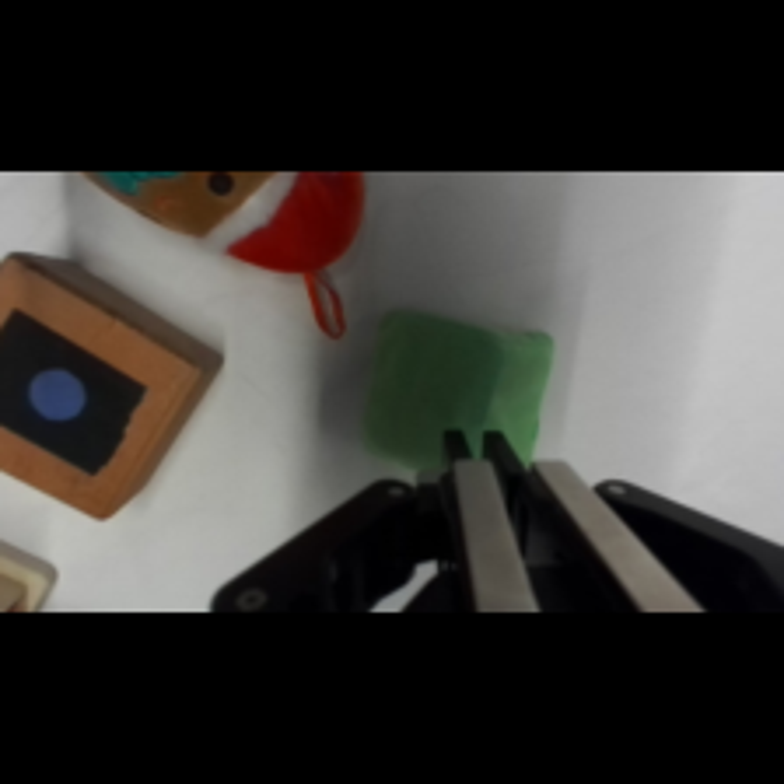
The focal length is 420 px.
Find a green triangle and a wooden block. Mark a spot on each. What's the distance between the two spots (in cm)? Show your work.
Green triangle: pixel (460, 393), depth ≈ 19.7 cm
Wooden block: pixel (85, 393), depth ≈ 18.3 cm
Offset across the image ≈ 16.4 cm
Depth offset = 19.7 - 18.3 = 1.4 cm
Distance = √(offset across the image² + depth offset²) = √(16.4² + 1.4²) = 16.5 cm
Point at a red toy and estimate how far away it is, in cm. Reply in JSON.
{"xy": [302, 222], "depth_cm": 16.5}
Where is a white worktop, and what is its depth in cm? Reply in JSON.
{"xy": [666, 316], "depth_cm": 24.6}
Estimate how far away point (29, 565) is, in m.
0.23
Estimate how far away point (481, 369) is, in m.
0.19
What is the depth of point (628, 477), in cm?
26.3
